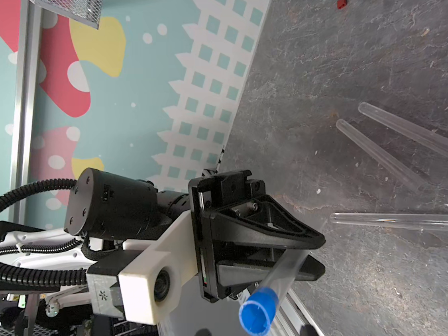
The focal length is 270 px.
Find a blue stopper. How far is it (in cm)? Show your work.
Position in the image: (259, 308)
Opposite edges: (241, 304), (274, 317)
Apparent size = sqrt((274 - 241)**2 + (317 - 304)**2) = 35 px
Real size ~ 1.6 cm
Depth = focal length * real size / apparent size = 270 * 1.6 / 35 = 12.3 cm
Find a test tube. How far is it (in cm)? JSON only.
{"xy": [389, 220], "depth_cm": 31.3}
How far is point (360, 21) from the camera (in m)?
0.384
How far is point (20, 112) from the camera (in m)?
0.518
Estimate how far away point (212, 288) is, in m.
0.221
